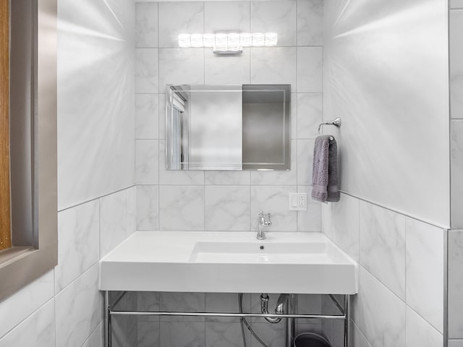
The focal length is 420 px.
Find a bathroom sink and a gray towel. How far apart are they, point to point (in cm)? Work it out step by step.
Bathroom sink: at (228, 264), depth ~ 208.3 cm
Gray towel: at (325, 170), depth ~ 227.8 cm
Gap across the image ~ 70.5 cm
Depth gap = 227.8 - 208.3 = 19.5 cm
Straight-line distance = sqrt(gap across the image**2 + depth gap**2) = sqrt(70.5**2 + 19.5**2) = 73.1 cm
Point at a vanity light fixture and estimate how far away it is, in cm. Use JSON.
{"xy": [228, 41], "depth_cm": 263.1}
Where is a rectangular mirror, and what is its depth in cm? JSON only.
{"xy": [228, 126], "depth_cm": 265.7}
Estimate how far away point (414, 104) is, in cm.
161.1
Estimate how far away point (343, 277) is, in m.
2.080
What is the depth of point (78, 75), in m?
1.925
